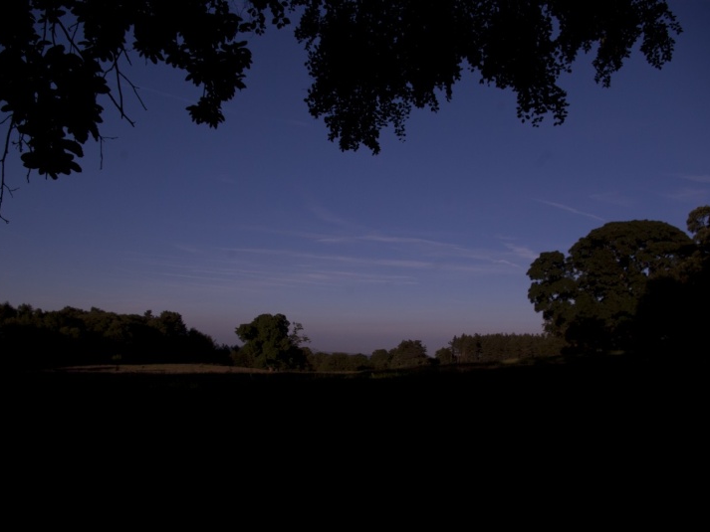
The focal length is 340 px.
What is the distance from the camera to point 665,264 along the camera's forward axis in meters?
30.8

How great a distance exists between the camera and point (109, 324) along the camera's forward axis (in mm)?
68167

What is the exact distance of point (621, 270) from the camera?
32.9 metres

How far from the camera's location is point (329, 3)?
7796 millimetres

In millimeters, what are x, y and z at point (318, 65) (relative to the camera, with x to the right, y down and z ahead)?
(-911, -4955, 8304)

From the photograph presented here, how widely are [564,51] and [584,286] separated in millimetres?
32622

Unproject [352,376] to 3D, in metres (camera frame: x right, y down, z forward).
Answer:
(-0.08, 2.81, 8.56)

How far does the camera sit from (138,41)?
13.6ft

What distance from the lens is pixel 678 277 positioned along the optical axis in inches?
1048

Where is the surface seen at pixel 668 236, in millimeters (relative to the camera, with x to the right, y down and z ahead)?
(29756, -2837, 32012)

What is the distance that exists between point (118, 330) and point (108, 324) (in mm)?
3415

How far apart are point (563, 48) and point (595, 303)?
103ft

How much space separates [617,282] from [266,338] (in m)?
55.3

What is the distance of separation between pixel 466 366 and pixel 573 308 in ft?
91.1

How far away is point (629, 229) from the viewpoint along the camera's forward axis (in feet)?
109

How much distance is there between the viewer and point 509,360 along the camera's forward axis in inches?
508

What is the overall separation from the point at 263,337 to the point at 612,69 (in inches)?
2559

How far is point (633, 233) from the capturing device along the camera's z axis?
1297 inches
